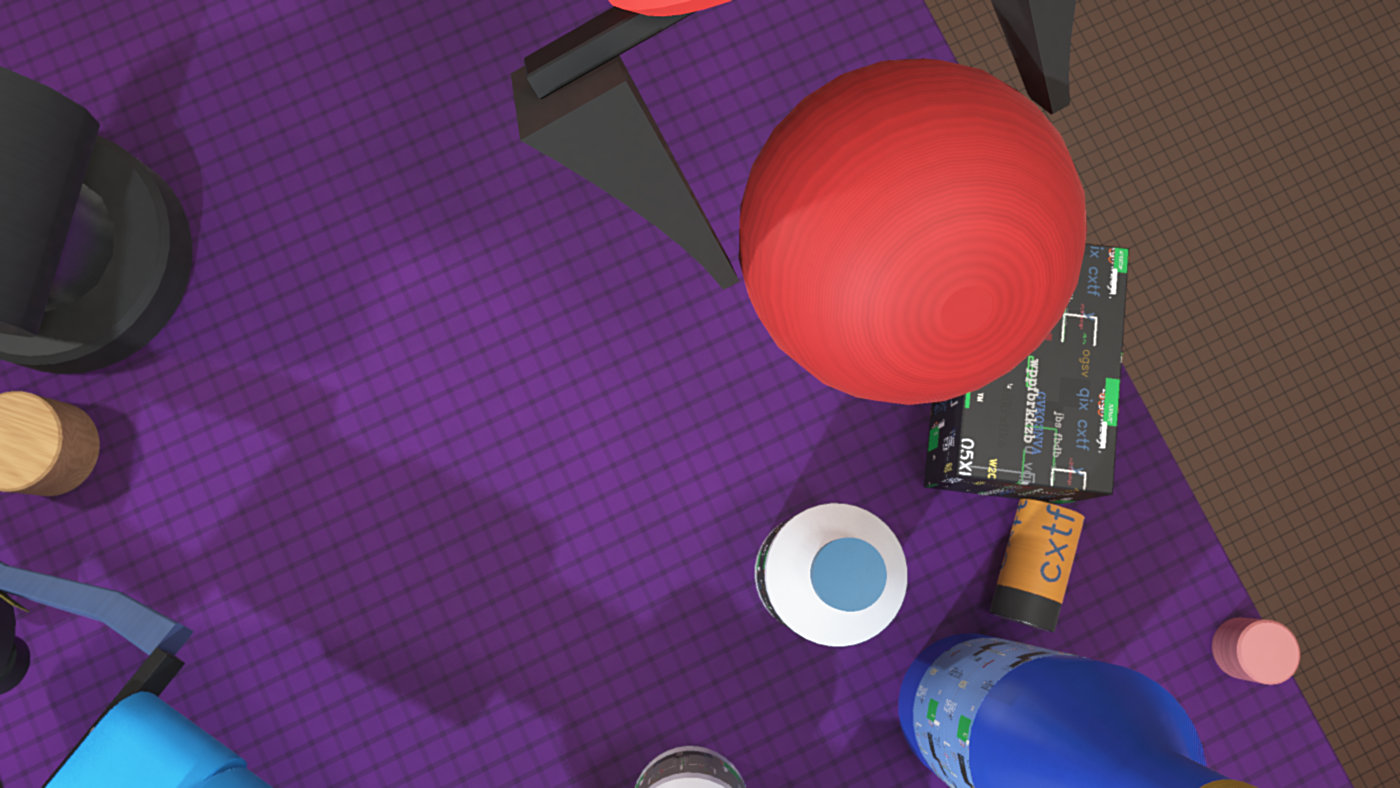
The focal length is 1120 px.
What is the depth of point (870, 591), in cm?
45.4
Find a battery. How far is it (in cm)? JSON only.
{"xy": [1037, 564], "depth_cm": 56.0}
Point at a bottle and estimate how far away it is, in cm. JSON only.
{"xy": [832, 574], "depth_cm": 45.5}
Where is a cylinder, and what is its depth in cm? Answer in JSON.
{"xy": [1256, 650], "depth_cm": 55.7}
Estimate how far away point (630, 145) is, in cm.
23.3
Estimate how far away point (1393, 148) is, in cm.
153.0
